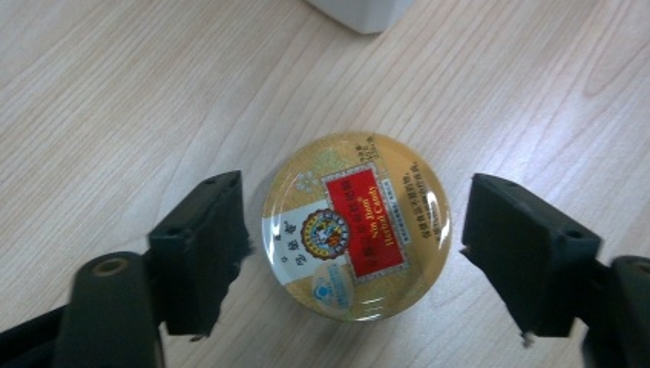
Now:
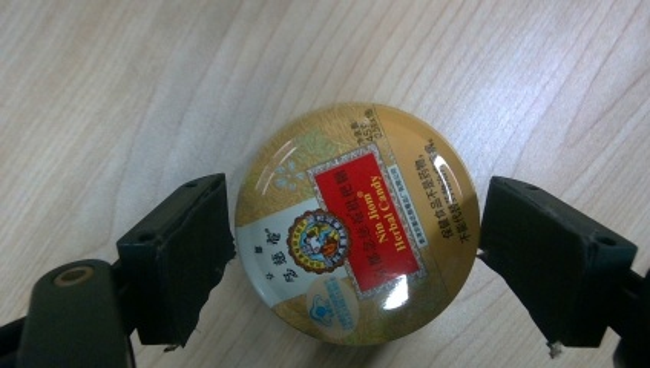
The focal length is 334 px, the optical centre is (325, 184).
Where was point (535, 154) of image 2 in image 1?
hidden
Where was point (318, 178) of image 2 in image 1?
[328, 185]
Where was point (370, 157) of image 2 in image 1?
[369, 171]
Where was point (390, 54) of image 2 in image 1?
[388, 103]
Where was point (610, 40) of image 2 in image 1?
[555, 105]
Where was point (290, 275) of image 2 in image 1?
[301, 259]
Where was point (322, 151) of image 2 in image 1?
[333, 164]
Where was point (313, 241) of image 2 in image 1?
[321, 233]
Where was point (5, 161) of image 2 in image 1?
[80, 162]
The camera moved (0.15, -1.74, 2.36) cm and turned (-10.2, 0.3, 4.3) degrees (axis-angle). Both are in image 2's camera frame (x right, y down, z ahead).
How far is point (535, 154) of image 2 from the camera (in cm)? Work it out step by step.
Same point in image 1: hidden, so can't triangulate
Depth ≈ 11.5 cm
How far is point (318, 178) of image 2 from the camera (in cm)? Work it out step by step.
Same point in image 1: (328, 185)
Lens distortion: small
Without the rotation = (328, 185) rotated by (10.2, -0.3, -4.3) degrees = (324, 125)
Parallax in y = 125 − 178 = -53 px
Pixels from centre = 125 − 184 = -59 px
Depth = (focal length × move down − pixels from centre × move ahead) / parallax = (334 × (-1.74) − (-59) × 2.36) / (-53) = (-581.16 − (-139.24)) / (-53) = -441.92 / (-53) = 8.3 cm
